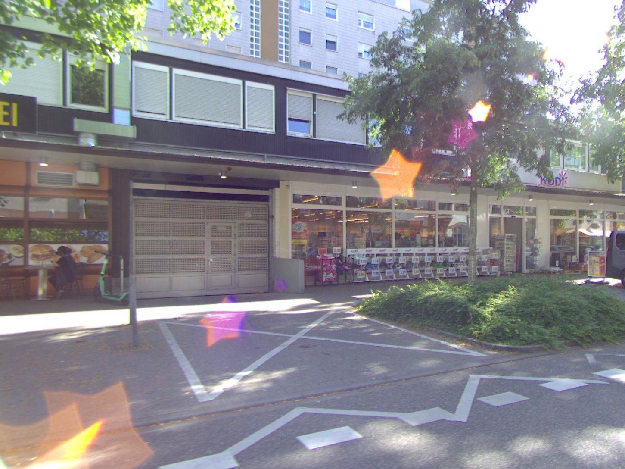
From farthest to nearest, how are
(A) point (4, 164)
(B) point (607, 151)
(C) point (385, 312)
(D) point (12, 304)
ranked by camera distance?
(B) point (607, 151)
(A) point (4, 164)
(D) point (12, 304)
(C) point (385, 312)

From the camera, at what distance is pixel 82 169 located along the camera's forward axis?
11.3 m

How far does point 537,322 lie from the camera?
6.55 meters

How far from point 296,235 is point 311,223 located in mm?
20392

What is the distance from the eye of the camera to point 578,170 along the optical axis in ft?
60.0

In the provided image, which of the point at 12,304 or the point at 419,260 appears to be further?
the point at 419,260

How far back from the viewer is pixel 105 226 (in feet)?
39.3

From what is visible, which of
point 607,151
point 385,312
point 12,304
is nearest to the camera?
point 385,312

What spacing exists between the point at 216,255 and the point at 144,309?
15.2 ft

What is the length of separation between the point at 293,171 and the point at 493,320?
798 centimetres

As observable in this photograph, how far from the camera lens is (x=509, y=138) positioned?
8.30m

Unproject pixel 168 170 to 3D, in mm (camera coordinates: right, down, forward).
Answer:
(-4319, -1831, 12974)

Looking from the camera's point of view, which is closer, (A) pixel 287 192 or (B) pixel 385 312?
(B) pixel 385 312

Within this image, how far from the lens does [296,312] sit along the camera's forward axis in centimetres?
902

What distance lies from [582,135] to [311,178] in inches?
322

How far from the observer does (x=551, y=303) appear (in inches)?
274

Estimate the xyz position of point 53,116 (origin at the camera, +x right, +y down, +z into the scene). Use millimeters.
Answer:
(-6961, -3040, 11759)

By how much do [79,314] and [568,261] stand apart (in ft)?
67.8

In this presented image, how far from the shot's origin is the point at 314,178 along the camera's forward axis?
14644 millimetres

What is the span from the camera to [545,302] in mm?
6991

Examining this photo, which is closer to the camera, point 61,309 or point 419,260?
point 61,309

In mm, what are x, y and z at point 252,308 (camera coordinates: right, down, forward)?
(-1328, 1589, 9536)

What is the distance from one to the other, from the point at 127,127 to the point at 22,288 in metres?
4.86
